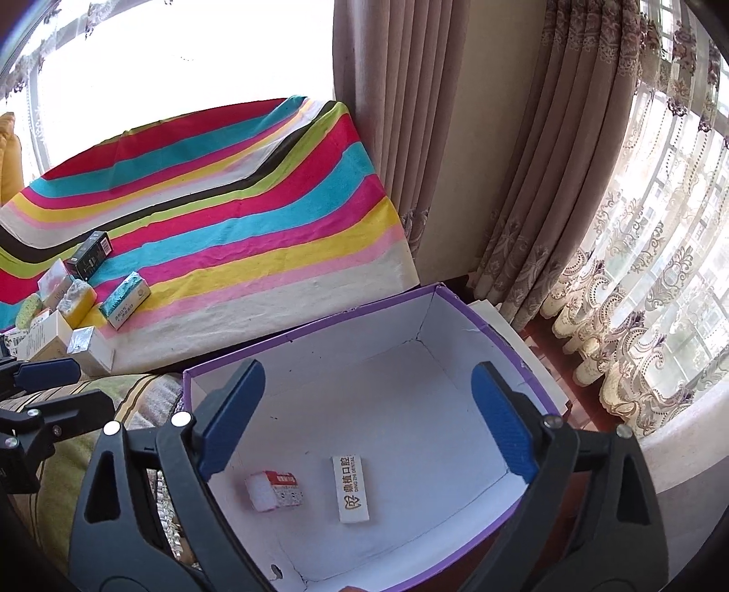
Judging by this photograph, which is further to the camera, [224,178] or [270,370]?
[224,178]

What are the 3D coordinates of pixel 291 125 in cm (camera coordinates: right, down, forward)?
(-16.7, -34.0, 52.2)

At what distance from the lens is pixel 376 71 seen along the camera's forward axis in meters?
0.368

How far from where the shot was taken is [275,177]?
1.526ft

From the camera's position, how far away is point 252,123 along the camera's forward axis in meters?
0.577

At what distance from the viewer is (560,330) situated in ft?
2.863

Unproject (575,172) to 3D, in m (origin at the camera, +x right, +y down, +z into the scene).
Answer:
(0.546, -0.293, 0.554)

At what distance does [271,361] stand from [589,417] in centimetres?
113.9

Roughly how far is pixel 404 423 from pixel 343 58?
0.594m

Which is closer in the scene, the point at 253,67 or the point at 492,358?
the point at 492,358

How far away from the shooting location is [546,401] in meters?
0.222

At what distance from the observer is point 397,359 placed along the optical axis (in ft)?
1.210

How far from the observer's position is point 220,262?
1.054ft

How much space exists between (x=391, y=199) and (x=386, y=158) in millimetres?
141

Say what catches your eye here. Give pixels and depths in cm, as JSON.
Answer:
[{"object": "purple box", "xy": [483, 328], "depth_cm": 28.4}, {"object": "red-and-white pack", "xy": [276, 491], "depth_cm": 19.2}, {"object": "white dental box", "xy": [350, 490], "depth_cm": 23.2}]

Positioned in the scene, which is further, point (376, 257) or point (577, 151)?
point (577, 151)

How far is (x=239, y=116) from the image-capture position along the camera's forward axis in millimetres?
562

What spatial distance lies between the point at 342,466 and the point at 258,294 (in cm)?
20.9
